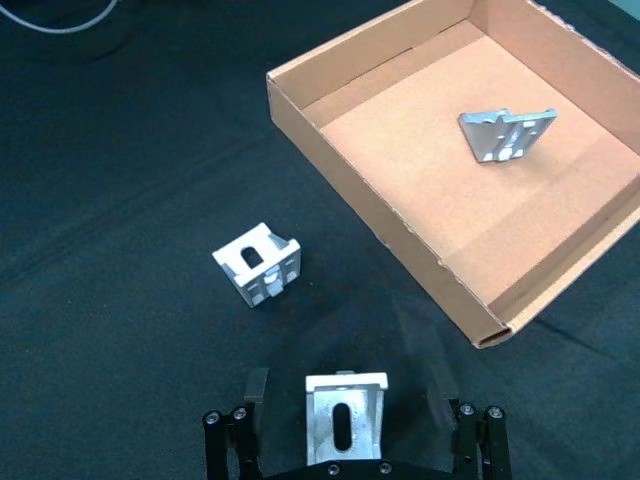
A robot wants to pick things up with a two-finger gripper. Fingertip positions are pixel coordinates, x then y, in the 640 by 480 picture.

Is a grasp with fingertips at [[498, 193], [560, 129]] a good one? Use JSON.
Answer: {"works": false, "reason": "slips"}

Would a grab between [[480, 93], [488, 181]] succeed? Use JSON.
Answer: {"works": true}

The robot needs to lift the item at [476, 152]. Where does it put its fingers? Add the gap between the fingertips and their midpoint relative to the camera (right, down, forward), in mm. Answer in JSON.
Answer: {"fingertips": [[486, 106], [517, 161]], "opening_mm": 47, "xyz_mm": [122, -72, 262]}

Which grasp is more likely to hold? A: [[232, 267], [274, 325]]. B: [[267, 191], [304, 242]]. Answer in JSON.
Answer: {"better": "A", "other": "finger_hits_object"}

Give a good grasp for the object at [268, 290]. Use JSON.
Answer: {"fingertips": [[231, 310], [309, 256]]}

